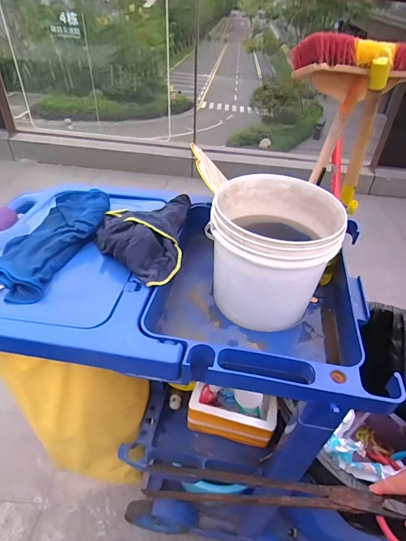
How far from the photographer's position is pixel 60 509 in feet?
3.643

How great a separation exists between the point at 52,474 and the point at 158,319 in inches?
37.09

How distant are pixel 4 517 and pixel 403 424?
1.256 metres

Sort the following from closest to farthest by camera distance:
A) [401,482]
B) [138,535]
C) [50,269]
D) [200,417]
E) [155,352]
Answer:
[401,482] → [155,352] → [50,269] → [200,417] → [138,535]

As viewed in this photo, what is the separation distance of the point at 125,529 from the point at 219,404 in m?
0.635

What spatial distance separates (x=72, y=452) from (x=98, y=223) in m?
0.524

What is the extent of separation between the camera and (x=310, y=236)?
64.1 centimetres

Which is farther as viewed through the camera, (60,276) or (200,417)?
(200,417)

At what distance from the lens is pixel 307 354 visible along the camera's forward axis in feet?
1.906

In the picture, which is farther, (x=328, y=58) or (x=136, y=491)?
(x=136, y=491)

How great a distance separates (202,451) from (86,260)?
0.512 metres

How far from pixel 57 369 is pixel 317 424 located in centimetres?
42.8

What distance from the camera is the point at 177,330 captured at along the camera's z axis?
2.004 feet

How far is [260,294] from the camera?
559 mm

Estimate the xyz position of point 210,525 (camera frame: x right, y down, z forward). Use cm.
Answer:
(2.3, 76.5, 99.1)

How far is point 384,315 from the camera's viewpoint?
0.946 metres

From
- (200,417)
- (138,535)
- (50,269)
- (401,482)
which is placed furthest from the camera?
(138,535)

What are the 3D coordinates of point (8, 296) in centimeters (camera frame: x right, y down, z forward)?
(-29.6, 4.1, 54.8)

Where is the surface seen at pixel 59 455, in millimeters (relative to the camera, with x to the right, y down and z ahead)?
(-337, 438, 810)

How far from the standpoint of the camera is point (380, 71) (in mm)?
544

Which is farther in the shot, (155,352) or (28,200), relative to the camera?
(28,200)

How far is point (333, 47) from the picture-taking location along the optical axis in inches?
20.54

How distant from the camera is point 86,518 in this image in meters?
1.095
